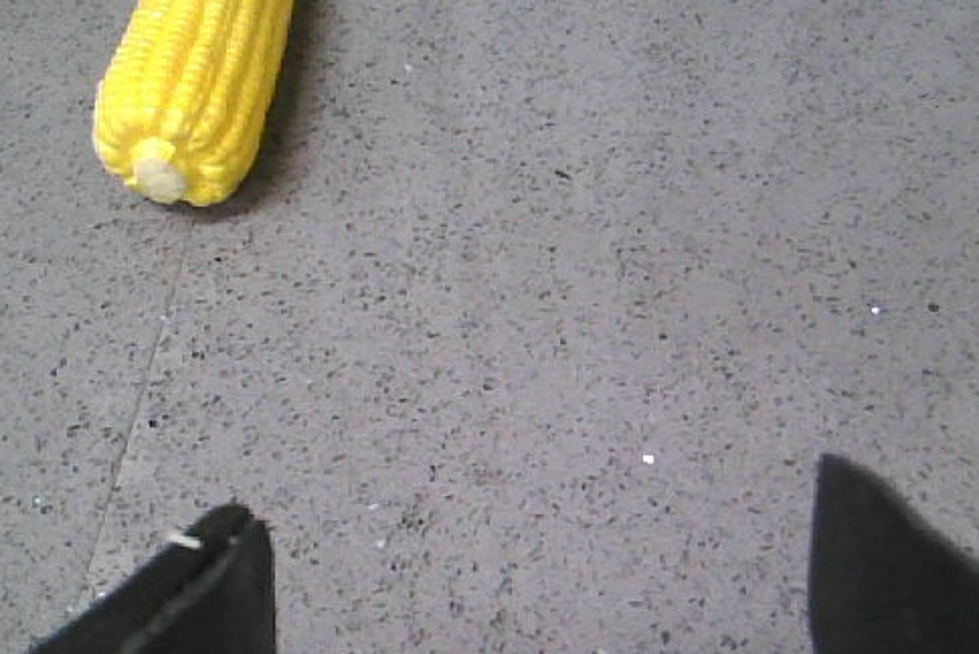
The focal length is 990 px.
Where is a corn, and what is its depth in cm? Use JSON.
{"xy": [185, 92], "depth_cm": 30.7}
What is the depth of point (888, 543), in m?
0.10
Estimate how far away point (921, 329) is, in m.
0.30
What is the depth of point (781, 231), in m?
0.32
